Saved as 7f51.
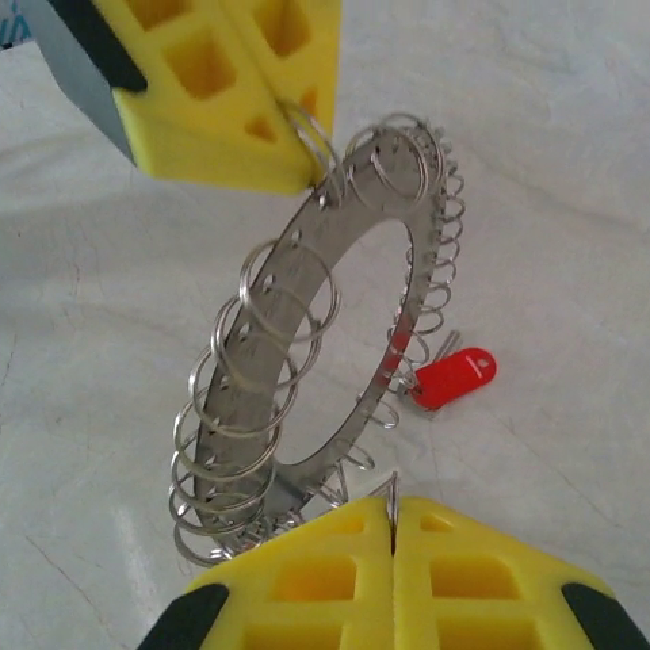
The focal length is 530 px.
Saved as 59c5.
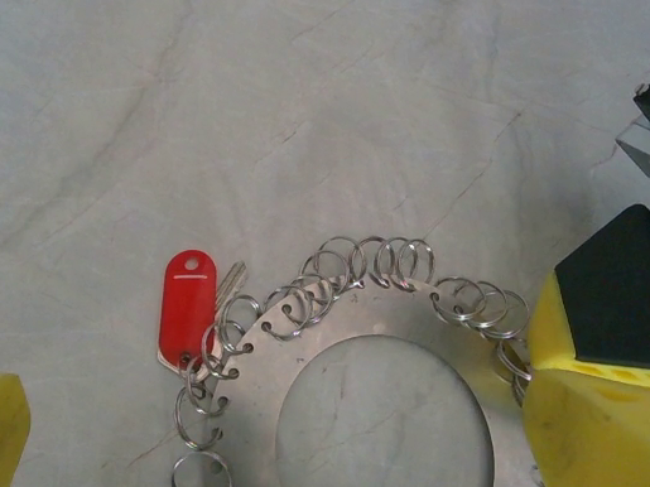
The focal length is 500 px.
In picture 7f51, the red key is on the right.
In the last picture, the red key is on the left.
